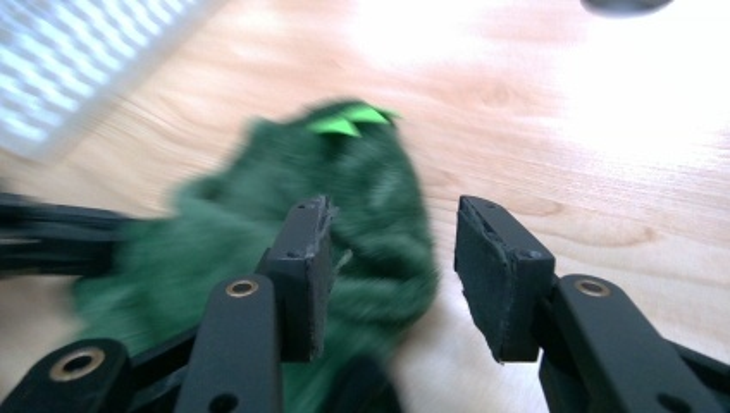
Operator: Which one is closer to the lens, the point at (x=601, y=90) or the point at (x=193, y=33), in this image?
Robot: The point at (x=601, y=90)
Operator: Which one is closer to the lens, the point at (x=31, y=241) or the point at (x=35, y=308), in this image?
Robot: The point at (x=31, y=241)
Operator: Which one is closer to the lens, the point at (x=486, y=67) or the point at (x=665, y=145), in this image?
Robot: The point at (x=665, y=145)
